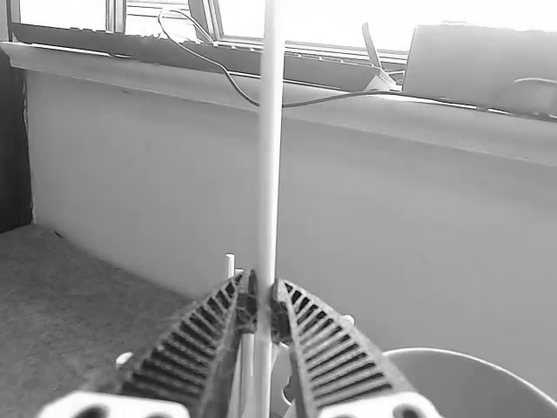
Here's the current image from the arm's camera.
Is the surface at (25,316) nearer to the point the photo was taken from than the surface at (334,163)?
No
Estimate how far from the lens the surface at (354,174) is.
~0.366 metres
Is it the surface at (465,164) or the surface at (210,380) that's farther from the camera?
The surface at (465,164)
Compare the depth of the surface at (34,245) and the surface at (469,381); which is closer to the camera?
The surface at (469,381)
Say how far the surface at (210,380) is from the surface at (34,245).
~0.642 metres
